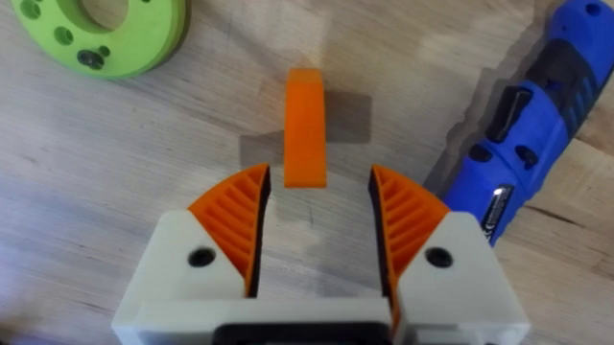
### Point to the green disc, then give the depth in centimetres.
[106, 34], 19.7 centimetres

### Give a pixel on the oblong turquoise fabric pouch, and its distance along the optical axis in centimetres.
I can't tell, because I don't see any oblong turquoise fabric pouch.

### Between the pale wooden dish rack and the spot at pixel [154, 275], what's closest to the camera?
I can't tell, because I don't see any pale wooden dish rack.

